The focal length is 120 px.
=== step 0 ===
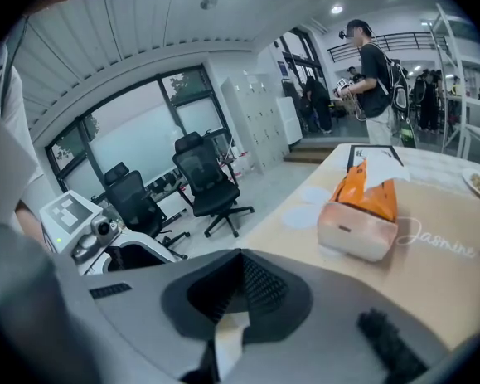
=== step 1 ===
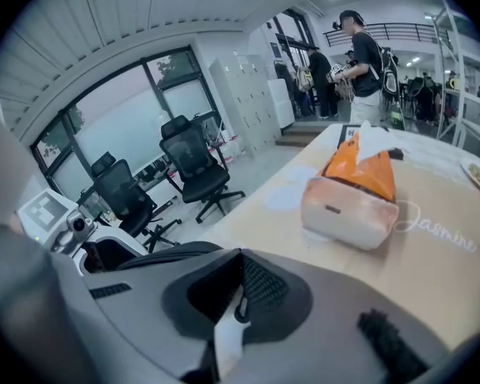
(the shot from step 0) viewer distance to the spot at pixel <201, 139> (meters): 1.38
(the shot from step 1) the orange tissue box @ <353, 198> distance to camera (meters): 0.08
